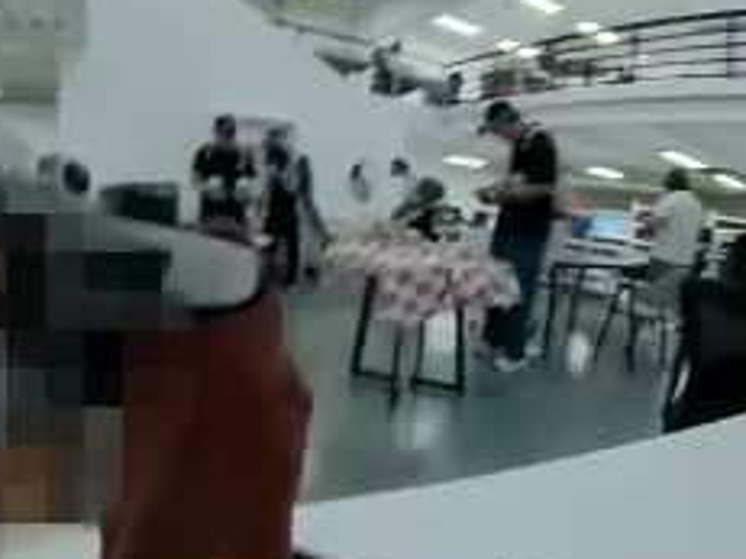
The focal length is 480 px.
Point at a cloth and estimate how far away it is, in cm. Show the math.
Location: (198, 441)
Edges: (122, 440), (301, 466)
Apparent span = sqrt((301 - 122)**2 + (466 - 440)**2) = 181 px
True span ~ 6.8 cm
Distance = focal length * true span / apparent span = 480 * 6.8 / 181 = 18.0 cm
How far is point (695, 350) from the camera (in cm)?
124.9
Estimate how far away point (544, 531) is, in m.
0.42
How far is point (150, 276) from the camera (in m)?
0.17
